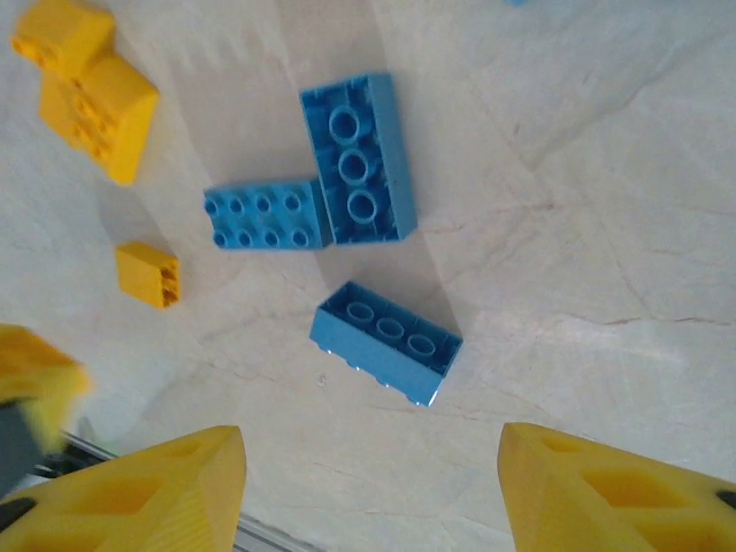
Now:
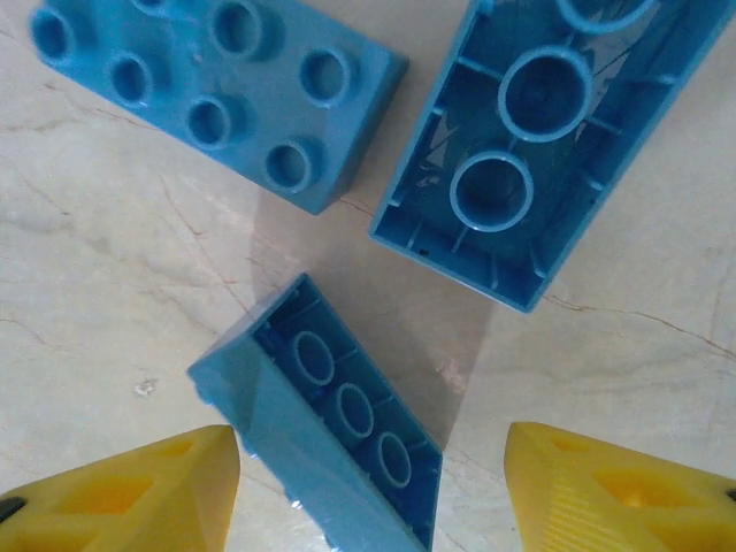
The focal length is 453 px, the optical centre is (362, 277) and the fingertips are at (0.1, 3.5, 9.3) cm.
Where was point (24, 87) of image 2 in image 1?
[221, 264]
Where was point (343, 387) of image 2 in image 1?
[380, 320]
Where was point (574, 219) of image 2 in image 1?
[391, 198]
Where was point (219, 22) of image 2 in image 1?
[258, 205]
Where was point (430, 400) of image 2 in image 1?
[436, 312]
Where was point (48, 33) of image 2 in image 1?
[218, 239]
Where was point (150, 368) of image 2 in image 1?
[319, 368]
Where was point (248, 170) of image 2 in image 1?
[290, 247]
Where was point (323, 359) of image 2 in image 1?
[365, 311]
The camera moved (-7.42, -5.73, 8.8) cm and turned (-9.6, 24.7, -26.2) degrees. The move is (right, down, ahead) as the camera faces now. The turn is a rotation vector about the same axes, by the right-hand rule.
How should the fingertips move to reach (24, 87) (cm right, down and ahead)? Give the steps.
Same point in image 1: (221, 264)
Lens distortion: small
Corrected for the turn = (221, 264) rotated by (9.6, -24.7, 26.2) degrees = (2, 39)
Shift in y = 39 − 87 = -48 px
Pixels from centre = 39 − 277 = -238 px
Depth = (focal length × move down − pixels from centre × move ahead) ÷ shift = (453 × (-5.73) − (-238) × 8.8) ÷ (-48) = (-2595.69 − (-2094.4)) ÷ (-48) = -501.29 ÷ (-48) = 10.4 cm
Right of the camera = (x − centre x) × depth ÷ focal length = (24 − 362) × 10.4 ÷ 453 = -7.8 cm
Down from the camera = (y − centre y) × depth ÷ focal length = (87 − 277) × 10.4 ÷ 453 = -4.4 cm
Offset = (right, down, depth) − fingertips = (-7.8, -4.4, 10.4) − (0.1, 3.5, 9.3) = (-7.9, -7.9, 1.1) cm
Is that point where the fingertips would close? no
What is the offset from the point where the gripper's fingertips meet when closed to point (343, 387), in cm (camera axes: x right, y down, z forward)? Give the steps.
Same point in image 1: (380, 320)
Lens distortion: small
Corrected for the turn = (380, 320) rotated by (9.6, -24.7, 26.2) degrees = (177, 202)
Shift in y = 202 − 387 = -185 px
Pixels from centre = 202 − 277 = -75 px
Depth = (focal length × move down − pixels from centre × move ahead) ÷ shift = (453 × (-5.73) − (-75) × 8.8) ÷ (-185) = (-2595.69 − (-660)) ÷ (-185) = -1935.69 ÷ (-185) = 10.5 cm
Right of the camera = (x − centre x) × depth ÷ focal length = (343 − 362) × 10.5 ÷ 453 = -0.4 cm
Down from the camera = (y − centre y) × depth ÷ focal length = (387 − 277) × 10.5 ÷ 453 = 2.5 cm
Offset = (right, down, depth) − fingertips = (-0.4, 2.5, 10.5) − (0.1, 3.5, 9.3) = (-0.5, -1.0, 1.2) cm
Is that point where the fingertips would close? no
